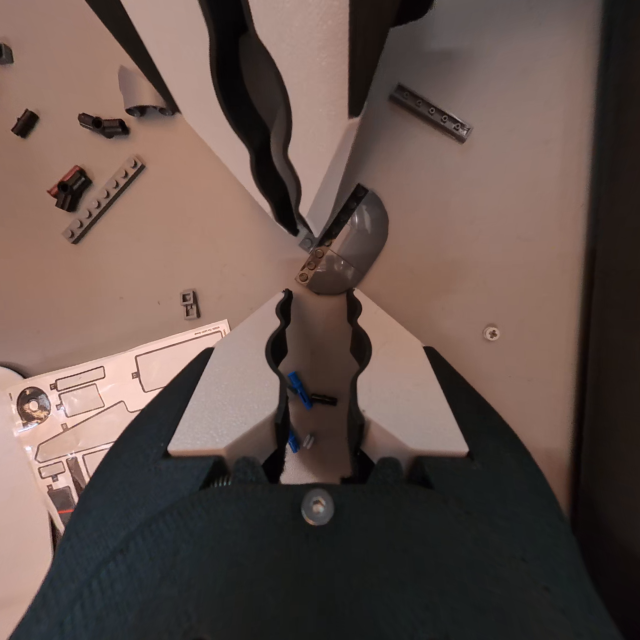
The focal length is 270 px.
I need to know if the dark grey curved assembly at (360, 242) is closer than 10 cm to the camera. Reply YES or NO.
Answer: NO
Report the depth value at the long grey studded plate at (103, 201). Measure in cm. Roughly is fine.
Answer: 16
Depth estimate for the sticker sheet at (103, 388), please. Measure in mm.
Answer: 166
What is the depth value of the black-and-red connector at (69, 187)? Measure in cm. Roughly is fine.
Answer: 15
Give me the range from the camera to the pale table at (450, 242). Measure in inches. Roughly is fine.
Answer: 6
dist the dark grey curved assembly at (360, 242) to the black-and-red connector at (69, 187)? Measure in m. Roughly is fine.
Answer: 0.17
